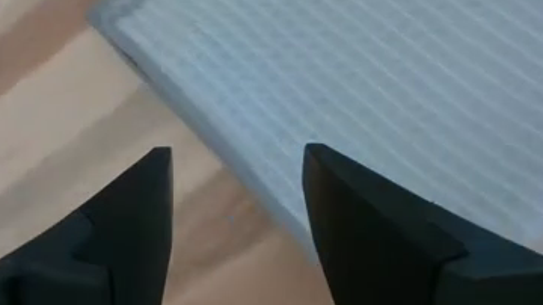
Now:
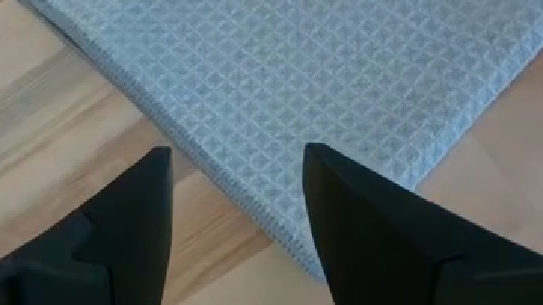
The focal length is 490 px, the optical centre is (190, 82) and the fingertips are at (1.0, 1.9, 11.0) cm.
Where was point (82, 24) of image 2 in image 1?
[155, 56]
